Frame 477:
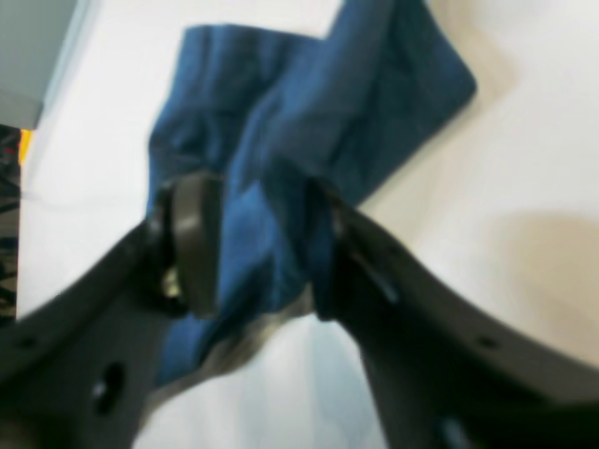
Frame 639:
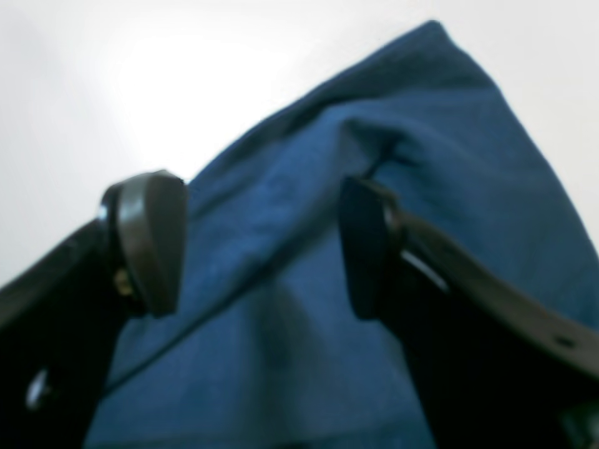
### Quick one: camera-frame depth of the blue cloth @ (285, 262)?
Approximately 17.1 cm

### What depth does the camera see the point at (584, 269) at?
Approximately 18.4 cm

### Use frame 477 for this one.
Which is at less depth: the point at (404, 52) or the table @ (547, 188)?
The table @ (547, 188)

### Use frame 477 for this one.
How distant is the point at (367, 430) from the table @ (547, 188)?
Approximately 11.9 cm

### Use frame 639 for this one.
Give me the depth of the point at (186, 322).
Approximately 16.4 cm

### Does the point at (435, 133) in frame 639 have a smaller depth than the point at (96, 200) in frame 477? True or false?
True

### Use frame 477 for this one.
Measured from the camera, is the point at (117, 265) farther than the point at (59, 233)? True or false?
False

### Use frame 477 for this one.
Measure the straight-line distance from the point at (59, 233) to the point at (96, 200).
Approximately 16.6 cm

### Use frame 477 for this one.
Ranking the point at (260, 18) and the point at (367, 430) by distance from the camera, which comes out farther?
The point at (260, 18)

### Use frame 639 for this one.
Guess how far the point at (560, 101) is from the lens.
Approximately 19.8 cm

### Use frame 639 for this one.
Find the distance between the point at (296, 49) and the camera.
Approximately 20.4 cm

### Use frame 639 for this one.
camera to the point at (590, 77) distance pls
Approximately 20.0 cm

